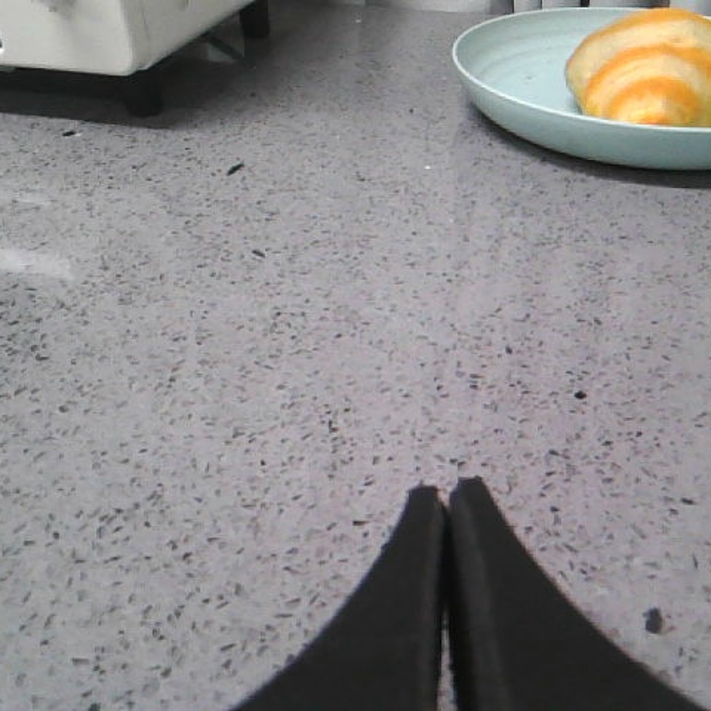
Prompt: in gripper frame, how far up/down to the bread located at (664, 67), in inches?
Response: 2.8 inches up.

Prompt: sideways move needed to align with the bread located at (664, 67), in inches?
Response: 3.8 inches to the right.

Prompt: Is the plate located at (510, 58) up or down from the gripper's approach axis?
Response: Up.

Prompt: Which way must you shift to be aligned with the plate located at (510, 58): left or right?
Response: Right.

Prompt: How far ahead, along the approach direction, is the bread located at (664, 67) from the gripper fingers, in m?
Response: Approximately 0.242 metres.

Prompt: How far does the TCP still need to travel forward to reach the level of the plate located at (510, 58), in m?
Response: Approximately 0.358 metres.

